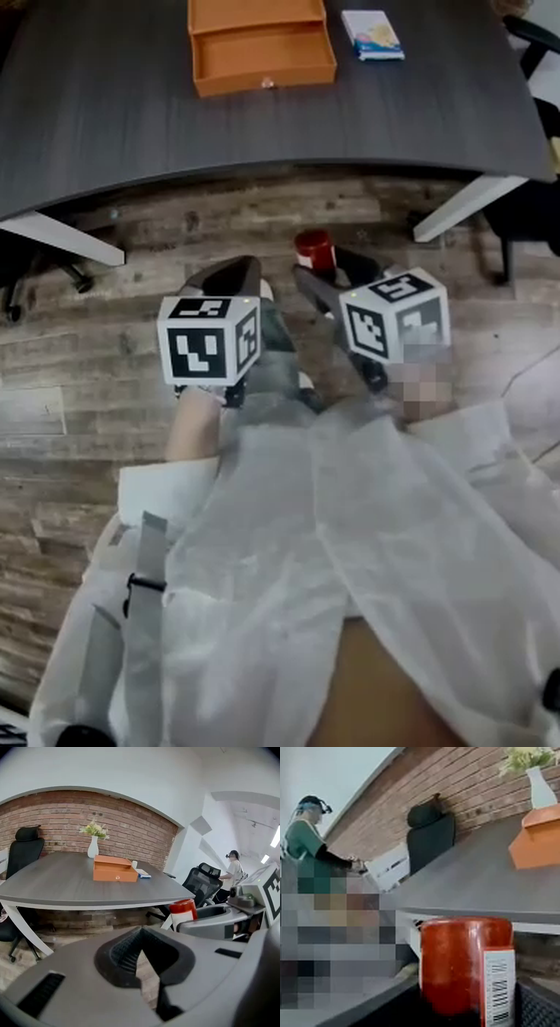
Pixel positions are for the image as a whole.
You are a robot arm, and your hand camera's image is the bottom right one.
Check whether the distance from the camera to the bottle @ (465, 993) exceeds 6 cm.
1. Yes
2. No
1. Yes
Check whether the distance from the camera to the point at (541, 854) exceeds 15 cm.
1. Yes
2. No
1. Yes
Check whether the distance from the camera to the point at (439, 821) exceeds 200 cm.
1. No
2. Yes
1. No
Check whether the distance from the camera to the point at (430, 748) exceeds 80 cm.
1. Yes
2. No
1. Yes
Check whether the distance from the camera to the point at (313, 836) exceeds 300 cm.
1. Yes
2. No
2. No
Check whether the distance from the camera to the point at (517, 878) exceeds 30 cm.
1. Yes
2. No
1. Yes
